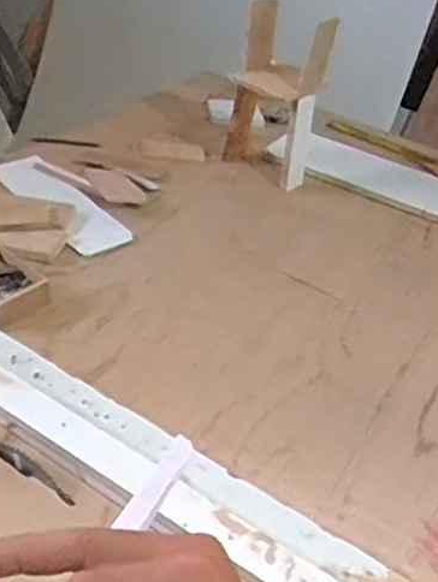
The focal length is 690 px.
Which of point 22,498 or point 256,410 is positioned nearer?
point 22,498

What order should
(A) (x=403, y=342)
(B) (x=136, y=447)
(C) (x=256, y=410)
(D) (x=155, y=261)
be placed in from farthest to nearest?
1. (D) (x=155, y=261)
2. (A) (x=403, y=342)
3. (C) (x=256, y=410)
4. (B) (x=136, y=447)

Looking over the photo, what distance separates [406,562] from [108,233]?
30.20 inches

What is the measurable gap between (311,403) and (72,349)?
14.91 inches

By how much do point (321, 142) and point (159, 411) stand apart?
931mm

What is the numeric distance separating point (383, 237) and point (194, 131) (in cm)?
65.0

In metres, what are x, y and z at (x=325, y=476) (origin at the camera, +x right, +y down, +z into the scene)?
(0.145, 0.253, 0.953)

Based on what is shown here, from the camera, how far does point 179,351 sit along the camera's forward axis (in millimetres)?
1129

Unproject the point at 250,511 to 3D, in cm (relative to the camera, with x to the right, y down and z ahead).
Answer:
(3.9, 27.0, 85.6)

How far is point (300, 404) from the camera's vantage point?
3.451 feet

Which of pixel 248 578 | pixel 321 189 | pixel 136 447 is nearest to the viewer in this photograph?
pixel 248 578

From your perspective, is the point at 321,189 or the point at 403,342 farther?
the point at 321,189

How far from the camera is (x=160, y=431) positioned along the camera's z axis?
937 millimetres

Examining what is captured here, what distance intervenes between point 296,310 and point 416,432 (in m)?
0.310

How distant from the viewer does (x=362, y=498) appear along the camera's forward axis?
93.2 centimetres

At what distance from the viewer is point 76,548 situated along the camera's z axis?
297mm

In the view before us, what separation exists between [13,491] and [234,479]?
10.75 inches

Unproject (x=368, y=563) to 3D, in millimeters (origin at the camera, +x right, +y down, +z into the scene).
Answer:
(176, 321, 828)

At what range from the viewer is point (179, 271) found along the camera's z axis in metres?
1.340

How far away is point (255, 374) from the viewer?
1.091 meters

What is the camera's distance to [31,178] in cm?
141.3

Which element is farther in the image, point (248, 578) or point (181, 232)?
point (181, 232)

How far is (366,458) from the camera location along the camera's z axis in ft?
3.228
